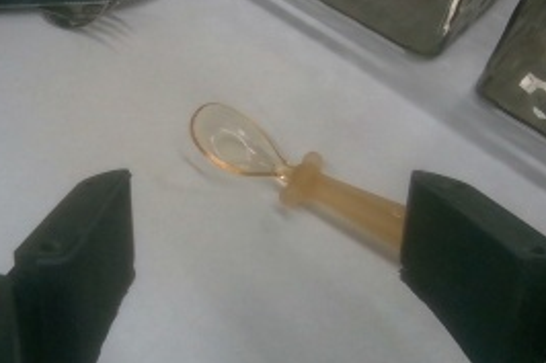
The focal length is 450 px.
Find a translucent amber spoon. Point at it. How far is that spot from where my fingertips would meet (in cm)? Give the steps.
Where the fingertips would meet: pixel (262, 194), depth ≈ 11.2 cm
Translucent amber spoon: pixel (232, 142), depth ≈ 21.0 cm
Forward = object depth − fingertip depth = 21.0 − 11.2 = 9.8 cm
Right of the fingertips ≈ -0.6 cm
Down from the fingertips ≈ -1.9 cm
Total distance = √(forward² + right² + down²) = √(9.8² + (-0.6)² + (-1.9)²) = 10.0 cm
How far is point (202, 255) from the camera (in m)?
0.182
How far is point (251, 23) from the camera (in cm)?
25.3
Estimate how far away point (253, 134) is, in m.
0.212
